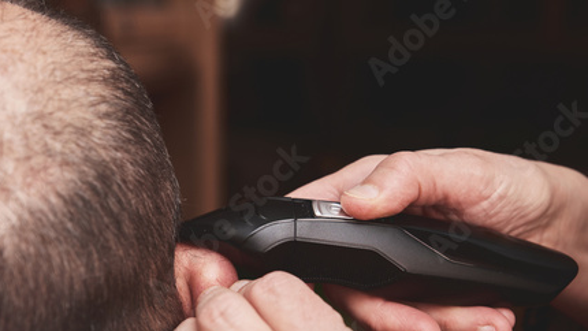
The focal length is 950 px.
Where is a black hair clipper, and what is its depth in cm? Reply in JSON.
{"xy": [383, 252], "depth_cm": 40.6}
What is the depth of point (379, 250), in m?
0.406
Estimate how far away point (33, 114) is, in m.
0.347
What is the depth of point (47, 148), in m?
0.344
